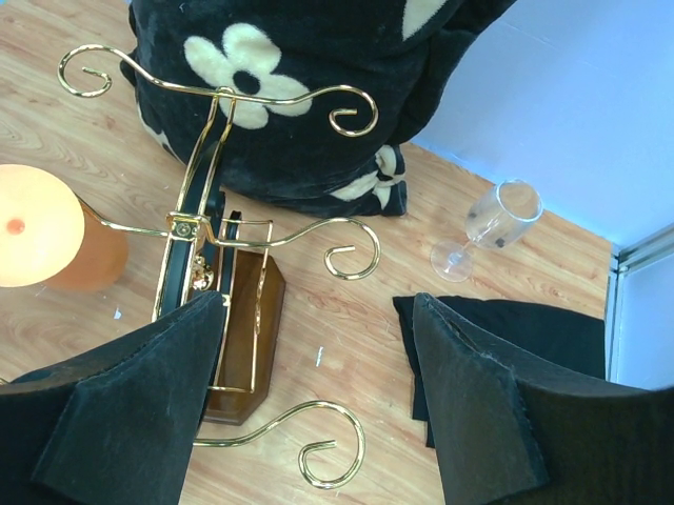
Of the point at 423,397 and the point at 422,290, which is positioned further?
the point at 422,290

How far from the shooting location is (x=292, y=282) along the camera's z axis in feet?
1.833

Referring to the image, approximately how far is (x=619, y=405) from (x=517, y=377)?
2.8 cm

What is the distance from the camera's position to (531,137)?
625mm

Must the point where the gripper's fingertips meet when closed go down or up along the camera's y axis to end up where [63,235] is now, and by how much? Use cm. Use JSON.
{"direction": "up", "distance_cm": 2.9}

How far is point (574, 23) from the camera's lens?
1.588 ft

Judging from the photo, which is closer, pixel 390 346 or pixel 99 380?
pixel 99 380

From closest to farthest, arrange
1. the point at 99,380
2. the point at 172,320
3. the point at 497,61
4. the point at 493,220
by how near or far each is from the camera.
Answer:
the point at 99,380, the point at 172,320, the point at 493,220, the point at 497,61

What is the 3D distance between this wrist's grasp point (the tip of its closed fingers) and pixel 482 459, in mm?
80

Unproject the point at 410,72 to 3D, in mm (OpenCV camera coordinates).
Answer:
(74, -173, 397)

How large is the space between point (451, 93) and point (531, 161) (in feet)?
0.573

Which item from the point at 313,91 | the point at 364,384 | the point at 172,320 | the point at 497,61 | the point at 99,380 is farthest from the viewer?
the point at 497,61

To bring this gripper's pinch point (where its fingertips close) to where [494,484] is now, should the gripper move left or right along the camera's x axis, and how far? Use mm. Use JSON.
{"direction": "right", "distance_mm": 37}

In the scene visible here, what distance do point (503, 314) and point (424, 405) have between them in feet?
0.555

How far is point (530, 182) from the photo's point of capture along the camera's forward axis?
69.2 centimetres

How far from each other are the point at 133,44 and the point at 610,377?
3.076 feet

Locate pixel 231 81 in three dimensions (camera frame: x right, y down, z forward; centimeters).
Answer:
(-9.3, -15.2, 36.9)

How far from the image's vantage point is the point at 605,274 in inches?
26.48

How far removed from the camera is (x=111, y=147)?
0.595 meters

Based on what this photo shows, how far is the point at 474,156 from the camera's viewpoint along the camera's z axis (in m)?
0.699

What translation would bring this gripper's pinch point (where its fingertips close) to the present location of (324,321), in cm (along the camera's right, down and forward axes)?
(-0.6, 7.5, 39.4)

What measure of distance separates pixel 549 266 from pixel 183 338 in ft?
2.195

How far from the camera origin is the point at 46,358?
460mm

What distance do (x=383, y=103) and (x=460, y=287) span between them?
0.311m

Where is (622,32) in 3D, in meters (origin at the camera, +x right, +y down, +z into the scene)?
(0.336, -0.253, 0.471)

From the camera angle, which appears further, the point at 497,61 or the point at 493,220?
the point at 497,61

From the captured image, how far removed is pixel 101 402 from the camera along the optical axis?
0.072m
